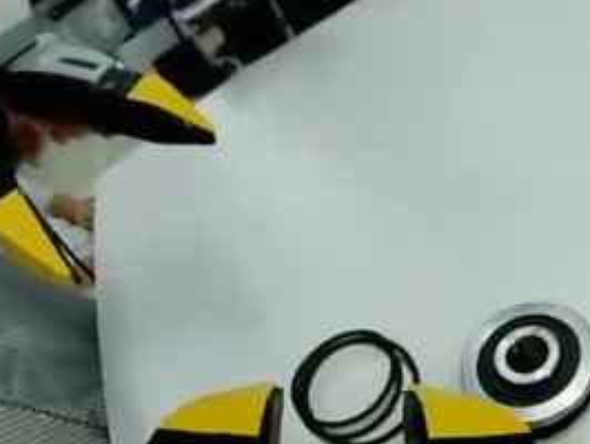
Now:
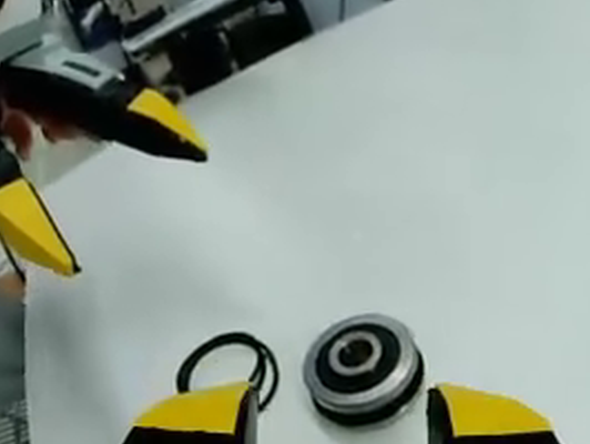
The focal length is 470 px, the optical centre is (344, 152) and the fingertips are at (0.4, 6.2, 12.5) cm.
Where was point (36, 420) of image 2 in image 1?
[117, 427]
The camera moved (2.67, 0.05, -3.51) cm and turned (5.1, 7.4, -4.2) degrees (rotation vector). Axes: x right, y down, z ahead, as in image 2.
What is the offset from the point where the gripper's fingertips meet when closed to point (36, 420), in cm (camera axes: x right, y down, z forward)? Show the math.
Match in image 1: (117, 427)
Lens distortion: too large to triangulate
Estimated depth ≈ 17.7 cm
Right of the camera ≈ -16.2 cm
Down from the camera ≈ 14.1 cm
Offset = (right, down, depth) − fingertips = (-16.2, 14.1, 17.7) − (0.4, 6.2, 12.5) = (-16.6, 7.9, 5.2) cm
Is that point where the fingertips would close? no
